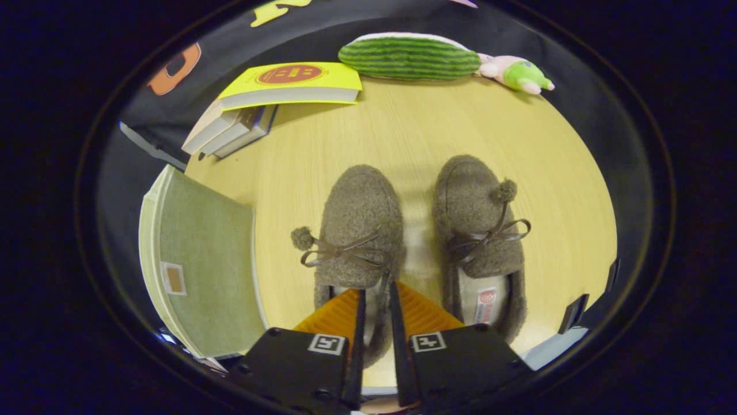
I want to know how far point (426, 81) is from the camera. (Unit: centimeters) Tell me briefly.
From the viewpoint of this photo, point (426, 81) is 30.4 centimeters away.
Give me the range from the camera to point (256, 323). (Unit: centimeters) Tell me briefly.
From the viewpoint of this photo, point (256, 323) is 19.3 centimeters away.
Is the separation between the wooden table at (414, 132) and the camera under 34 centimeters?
Yes
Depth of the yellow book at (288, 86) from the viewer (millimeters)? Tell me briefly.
In this image, the depth of the yellow book at (288, 86) is roughly 222 millimeters.
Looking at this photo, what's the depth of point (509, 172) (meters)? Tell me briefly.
Point (509, 172) is at a depth of 0.207 meters.
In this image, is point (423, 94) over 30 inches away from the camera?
No
